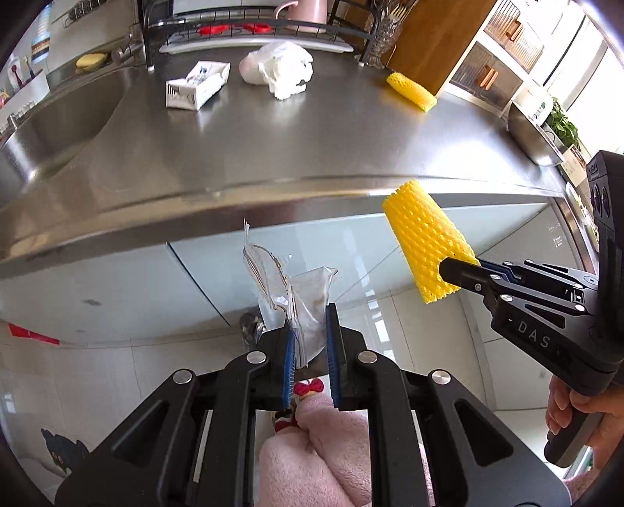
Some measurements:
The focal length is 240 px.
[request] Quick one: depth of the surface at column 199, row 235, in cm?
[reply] About 18.6 centimetres
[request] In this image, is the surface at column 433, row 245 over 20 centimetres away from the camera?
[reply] No
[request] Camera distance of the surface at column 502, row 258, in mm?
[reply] About 845 millimetres
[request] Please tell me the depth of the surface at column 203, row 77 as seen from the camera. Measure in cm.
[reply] About 21.9 centimetres
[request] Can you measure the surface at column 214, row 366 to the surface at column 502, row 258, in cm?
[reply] About 130.2 centimetres
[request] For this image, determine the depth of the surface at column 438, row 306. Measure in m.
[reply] About 1.096 metres
